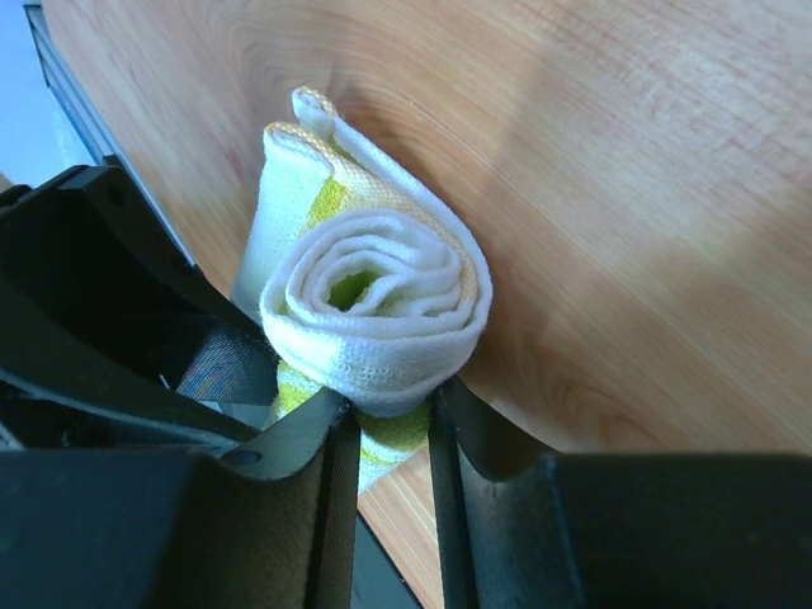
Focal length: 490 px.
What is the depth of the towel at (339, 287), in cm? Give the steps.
Actual span: about 5.3 cm
Endpoints: (280, 354), (427, 189)
Apparent span = sqrt((427 - 280)^2 + (354 - 189)^2) = 221 px
Distance = focal length * actual span / apparent span = 490 * 5.3 / 221 = 11.8 cm
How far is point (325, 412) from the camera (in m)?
0.10
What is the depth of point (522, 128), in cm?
9.9
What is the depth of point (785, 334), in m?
0.07
